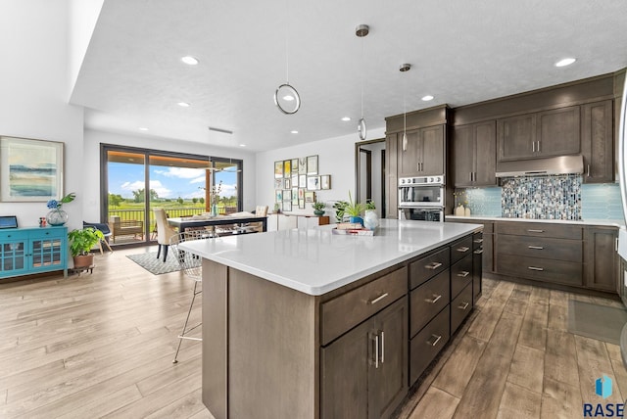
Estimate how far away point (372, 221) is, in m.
2.14
